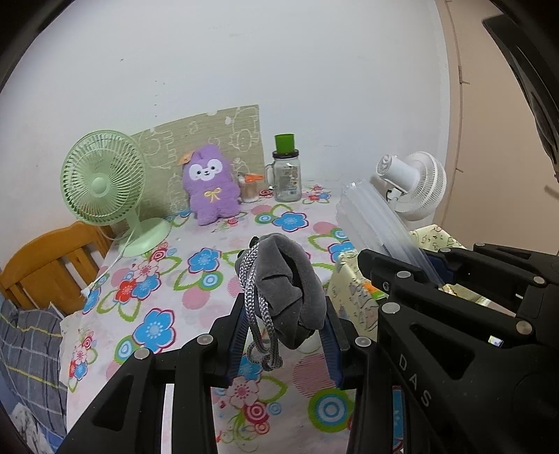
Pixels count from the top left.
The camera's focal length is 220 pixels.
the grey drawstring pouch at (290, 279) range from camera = 8.6 cm
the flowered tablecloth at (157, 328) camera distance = 28.6 cm
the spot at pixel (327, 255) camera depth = 39.9 cm
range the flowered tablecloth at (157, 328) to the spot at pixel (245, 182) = 43.7 cm
